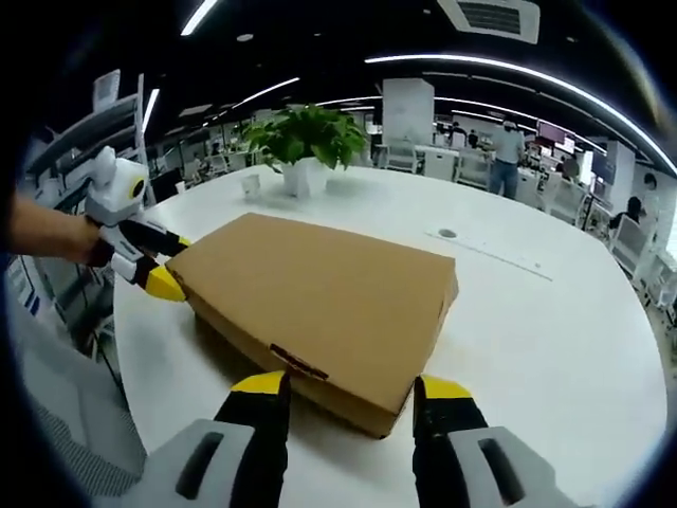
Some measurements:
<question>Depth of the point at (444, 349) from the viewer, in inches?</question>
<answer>That's 8.5 in.</answer>
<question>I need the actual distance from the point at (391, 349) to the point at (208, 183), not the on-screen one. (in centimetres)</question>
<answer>Best guess: 159.0 cm.</answer>
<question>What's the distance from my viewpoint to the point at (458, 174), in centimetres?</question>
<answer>264.5 cm or so.</answer>
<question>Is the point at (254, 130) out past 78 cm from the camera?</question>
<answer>no</answer>
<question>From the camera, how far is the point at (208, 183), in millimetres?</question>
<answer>That's 1203 mm.</answer>
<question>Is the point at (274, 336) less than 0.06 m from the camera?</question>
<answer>no</answer>
